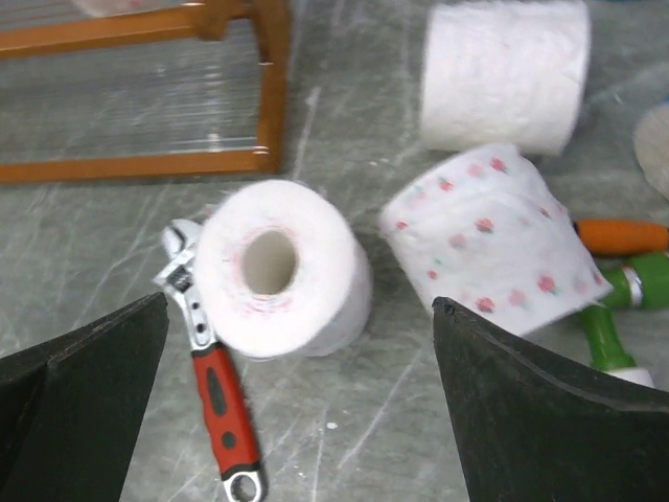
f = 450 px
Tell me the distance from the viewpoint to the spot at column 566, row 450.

~7.1 cm

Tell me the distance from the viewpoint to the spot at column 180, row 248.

~41.3 cm

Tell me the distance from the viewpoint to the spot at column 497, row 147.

~29.7 cm

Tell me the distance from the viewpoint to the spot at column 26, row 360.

~8.8 cm

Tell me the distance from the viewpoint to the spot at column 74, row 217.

~46.0 cm

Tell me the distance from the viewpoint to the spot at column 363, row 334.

~38.1 cm

